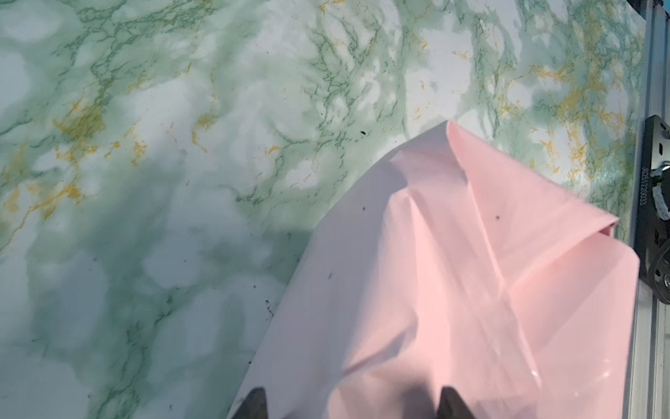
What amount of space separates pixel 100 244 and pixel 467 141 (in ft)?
0.58

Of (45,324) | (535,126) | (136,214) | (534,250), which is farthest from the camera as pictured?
(535,126)

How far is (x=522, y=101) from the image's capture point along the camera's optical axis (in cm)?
34.4

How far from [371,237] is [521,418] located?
0.06 m

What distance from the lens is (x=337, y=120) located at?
0.26 m

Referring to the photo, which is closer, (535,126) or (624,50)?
(535,126)

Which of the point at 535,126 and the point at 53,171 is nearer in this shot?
the point at 53,171

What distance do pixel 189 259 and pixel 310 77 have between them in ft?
0.46

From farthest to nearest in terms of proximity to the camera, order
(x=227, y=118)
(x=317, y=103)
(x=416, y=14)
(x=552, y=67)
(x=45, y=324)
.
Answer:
(x=552, y=67) > (x=416, y=14) > (x=317, y=103) > (x=227, y=118) > (x=45, y=324)

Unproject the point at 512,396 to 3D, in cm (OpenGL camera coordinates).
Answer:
(4.8, -4.7, -10.0)

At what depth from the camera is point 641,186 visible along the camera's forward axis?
1.261 ft

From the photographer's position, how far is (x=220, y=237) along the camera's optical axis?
21.2 centimetres

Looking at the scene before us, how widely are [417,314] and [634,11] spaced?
0.62 metres

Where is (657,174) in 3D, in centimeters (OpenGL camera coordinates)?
(33.9, 3.5, -38.1)

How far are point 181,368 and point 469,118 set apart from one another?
0.27 m

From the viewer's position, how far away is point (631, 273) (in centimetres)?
12.4

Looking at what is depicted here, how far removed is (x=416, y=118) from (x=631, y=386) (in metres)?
0.28

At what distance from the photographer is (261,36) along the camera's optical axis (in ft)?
0.82

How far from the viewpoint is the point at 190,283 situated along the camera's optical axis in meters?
0.20

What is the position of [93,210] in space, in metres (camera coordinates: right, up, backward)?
(-0.121, 0.000, -0.191)

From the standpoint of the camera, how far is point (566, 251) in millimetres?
119

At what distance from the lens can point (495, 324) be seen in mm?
104

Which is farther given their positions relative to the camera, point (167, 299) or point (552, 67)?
point (552, 67)
